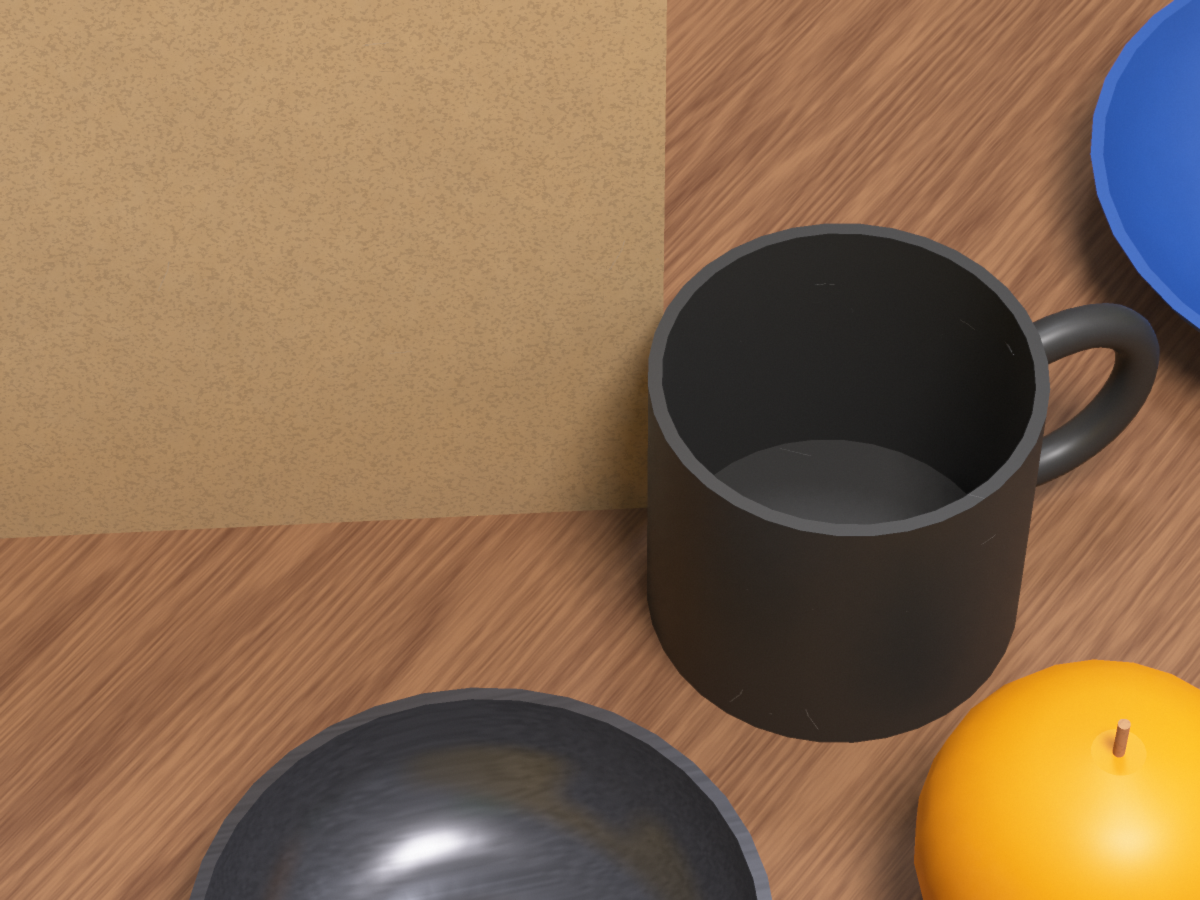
Operator: What is the direct line distance between point (x=999, y=659) and the mug at pixel (x=857, y=433)?
Robot: 7 cm
Operator: So how far away from us is the mug at pixel (x=857, y=433) in this picture?
Robot: 84 cm
Operator: Are the camera and point (x=378, y=800) separated by more than 50 cm?
Robot: yes
Operator: I want to know how far point (x=999, y=659) is from the camera.
Robot: 81 cm
